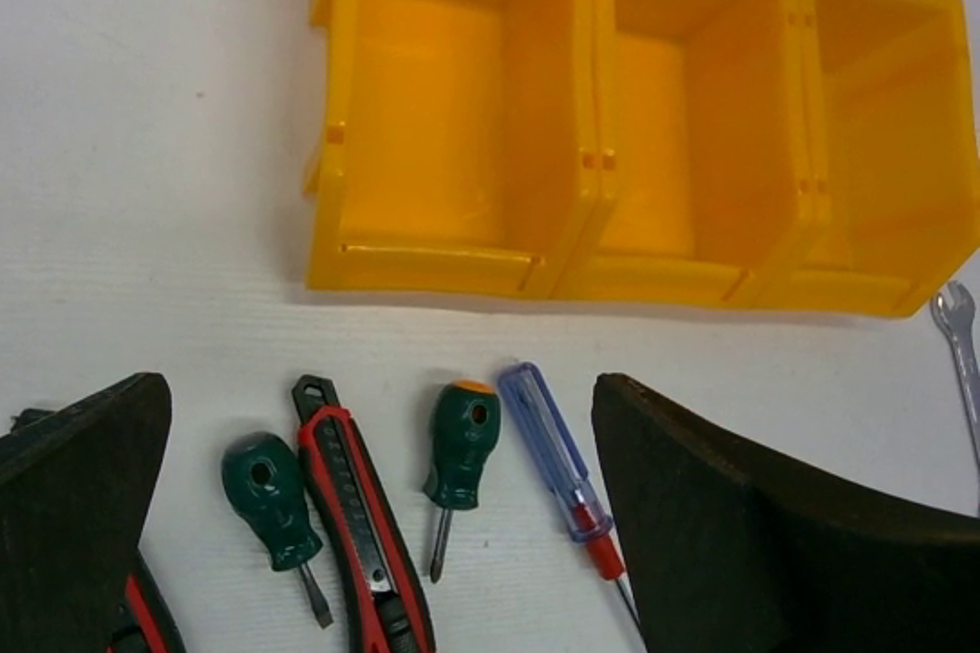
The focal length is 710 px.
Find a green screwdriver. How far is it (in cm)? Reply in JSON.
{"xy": [467, 413], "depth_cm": 32.7}
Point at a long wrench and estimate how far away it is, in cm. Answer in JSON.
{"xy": [950, 310], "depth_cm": 46.6}
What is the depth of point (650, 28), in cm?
40.5
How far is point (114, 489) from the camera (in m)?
0.122
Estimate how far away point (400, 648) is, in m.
0.321
